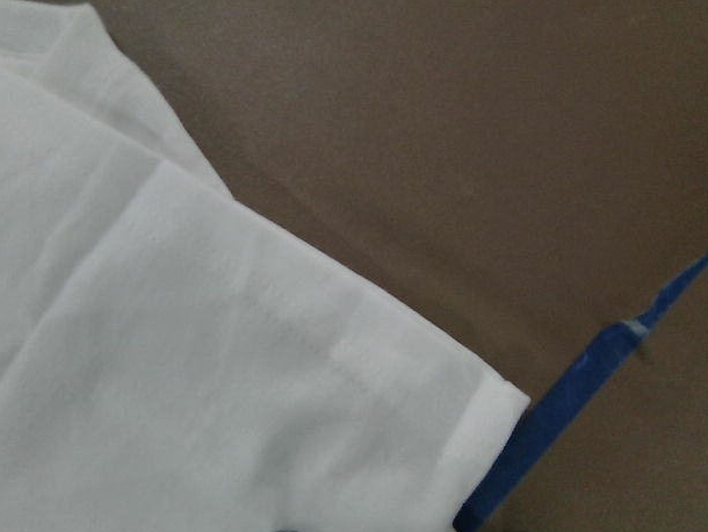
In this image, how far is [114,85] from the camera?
0.525 feet

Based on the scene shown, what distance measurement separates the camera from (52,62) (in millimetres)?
163

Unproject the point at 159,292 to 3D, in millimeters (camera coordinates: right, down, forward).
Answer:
(-54, 7, 150)

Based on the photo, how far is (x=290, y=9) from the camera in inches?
6.52

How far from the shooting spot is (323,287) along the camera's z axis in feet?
0.49

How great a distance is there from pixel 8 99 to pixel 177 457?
4.58 inches

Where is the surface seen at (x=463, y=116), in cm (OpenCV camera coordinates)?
(3.2, -4.4, 15.9)

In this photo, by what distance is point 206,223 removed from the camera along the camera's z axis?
0.499 ft

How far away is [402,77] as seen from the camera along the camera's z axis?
0.530 ft

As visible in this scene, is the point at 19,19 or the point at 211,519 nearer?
the point at 211,519

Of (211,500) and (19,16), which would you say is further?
(19,16)

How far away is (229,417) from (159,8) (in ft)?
0.41

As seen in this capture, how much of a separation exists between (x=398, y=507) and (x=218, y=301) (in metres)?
0.07

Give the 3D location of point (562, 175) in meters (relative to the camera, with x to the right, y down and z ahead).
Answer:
(0.060, -0.026, 0.156)

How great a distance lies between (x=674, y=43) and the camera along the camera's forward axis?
158 mm

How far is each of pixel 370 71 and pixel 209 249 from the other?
0.235 ft

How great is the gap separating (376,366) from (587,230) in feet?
0.24

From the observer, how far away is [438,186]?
0.516ft

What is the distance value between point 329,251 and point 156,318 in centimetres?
5.2

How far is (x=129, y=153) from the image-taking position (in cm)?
15.5
